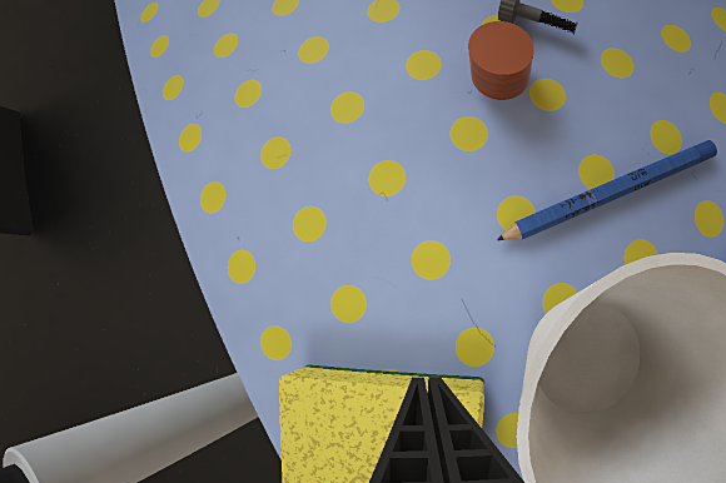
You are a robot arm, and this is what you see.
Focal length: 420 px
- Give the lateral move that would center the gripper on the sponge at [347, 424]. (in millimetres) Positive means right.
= -27
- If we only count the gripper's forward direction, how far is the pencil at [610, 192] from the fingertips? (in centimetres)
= 9.7
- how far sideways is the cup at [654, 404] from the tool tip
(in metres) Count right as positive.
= 0.108
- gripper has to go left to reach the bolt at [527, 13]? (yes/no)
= No.
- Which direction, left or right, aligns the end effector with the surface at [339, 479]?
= left
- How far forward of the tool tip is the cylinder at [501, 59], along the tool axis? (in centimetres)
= 10.8
